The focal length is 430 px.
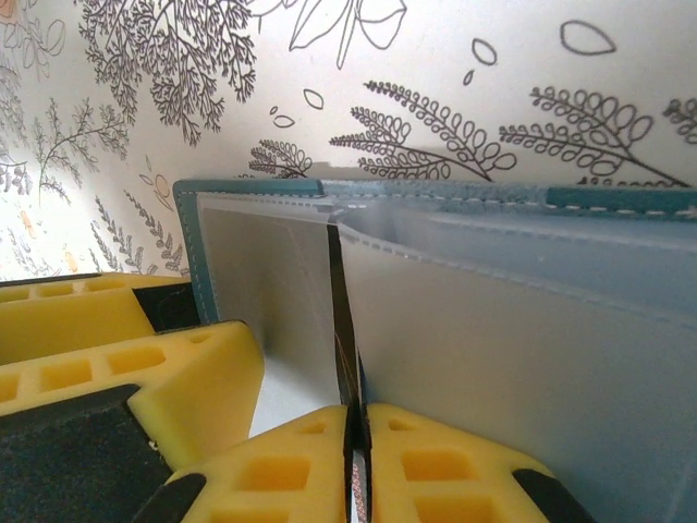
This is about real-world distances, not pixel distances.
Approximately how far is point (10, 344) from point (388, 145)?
0.355 feet

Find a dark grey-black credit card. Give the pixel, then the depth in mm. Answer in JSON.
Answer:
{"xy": [344, 327], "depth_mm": 95}

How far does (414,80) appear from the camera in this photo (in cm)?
6.9

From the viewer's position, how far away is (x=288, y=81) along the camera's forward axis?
0.086 metres

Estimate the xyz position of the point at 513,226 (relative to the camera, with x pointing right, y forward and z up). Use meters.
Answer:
(0.024, 0.064, 0.005)

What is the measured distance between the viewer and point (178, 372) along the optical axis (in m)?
0.079

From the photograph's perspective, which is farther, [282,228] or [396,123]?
[282,228]

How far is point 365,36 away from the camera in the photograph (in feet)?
0.235

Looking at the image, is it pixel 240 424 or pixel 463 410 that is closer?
pixel 463 410

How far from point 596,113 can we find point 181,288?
118 mm

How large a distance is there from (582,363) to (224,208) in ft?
0.293

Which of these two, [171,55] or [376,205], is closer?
[376,205]

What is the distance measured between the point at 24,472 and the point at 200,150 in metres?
0.080

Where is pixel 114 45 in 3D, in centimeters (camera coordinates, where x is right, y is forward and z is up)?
(-6.9, 12.2, 6.3)

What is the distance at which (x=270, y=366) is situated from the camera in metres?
0.124

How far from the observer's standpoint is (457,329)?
7.5 centimetres

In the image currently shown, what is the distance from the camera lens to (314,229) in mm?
92

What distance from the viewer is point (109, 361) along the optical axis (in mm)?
84
